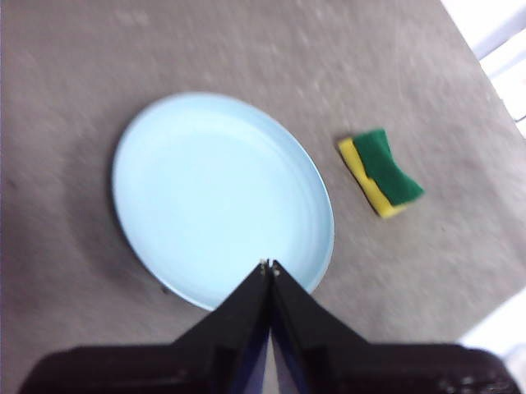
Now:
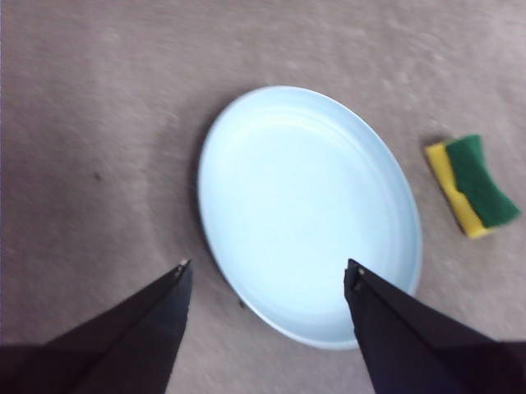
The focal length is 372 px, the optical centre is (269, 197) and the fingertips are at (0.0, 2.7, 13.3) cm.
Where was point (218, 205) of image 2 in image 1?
[136, 204]
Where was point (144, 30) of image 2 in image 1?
[58, 52]
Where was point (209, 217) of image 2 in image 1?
[127, 217]
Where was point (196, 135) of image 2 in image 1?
[113, 142]
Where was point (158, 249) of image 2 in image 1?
[76, 246]
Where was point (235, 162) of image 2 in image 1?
[151, 165]
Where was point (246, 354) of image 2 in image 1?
[170, 333]
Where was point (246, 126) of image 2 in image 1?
[161, 132]
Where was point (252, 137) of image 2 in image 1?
[169, 142]
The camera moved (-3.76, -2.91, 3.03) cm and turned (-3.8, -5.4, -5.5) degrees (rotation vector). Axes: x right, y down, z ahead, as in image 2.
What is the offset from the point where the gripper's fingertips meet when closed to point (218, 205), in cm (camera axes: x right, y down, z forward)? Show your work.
Same point in image 1: (136, 204)
Lens distortion: small
With the camera's turn undone = (136, 204) rotated by (3.8, 5.4, 5.5) degrees = (175, 169)
Shift in x = 175 - 218 = -43 px
Pixels from centre = 175 - 269 = -94 px
Depth = (focal length · move right - pixels from centre · move ahead) / shift = (372 · (-3.76) - (-94) · 3.03) / (-43) = (-1398.72 - (-284.82)) / (-43) = -1113.9 / (-43) = 25.9 cm
Right of the camera = (x - centre x) · depth / focal length = (218 - 269) · 25.9 / 372 = -3.6 cm
Down from the camera = (y - centre y) · depth / focal length = (205 - 197) · 25.9 / 372 = 0.6 cm
From the fingertips = (right, down, depth) - fingertips = (-3.6, 0.6, 25.9) - (0.0, 2.7, 13.3) = (-3.6, -2.1, 12.6) cm
Is that point where the fingertips would close? no
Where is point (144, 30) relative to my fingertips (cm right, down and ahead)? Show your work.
Same point in image 1: (58, 52)
Lens distortion: small
With the camera's turn undone = (58, 52) rotated by (3.8, 5.4, 5.5) degrees = (112, 12)
Shift in x = 112 - 144 = -32 px
Pixels from centre = 112 - 269 = -157 px
Depth = (focal length · move right - pixels from centre · move ahead) / shift = (372 · (-3.76) - (-157) · 3.03) / (-32) = (-1398.72 - (-475.71)) / (-32) = -923.01 / (-32) = 28.8 cm
Right of the camera = (x - centre x) · depth / focal length = (144 - 269) · 28.8 / 372 = -9.7 cm
Down from the camera = (y - centre y) · depth / focal length = (30 - 197) · 28.8 / 372 = -12.9 cm
From the fingertips = (right, down, depth) - fingertips = (-9.7, -12.9, 28.8) - (0.0, 2.7, 13.3) = (-9.7, -15.6, 15.5) cm
Is that point where the fingertips would close? no
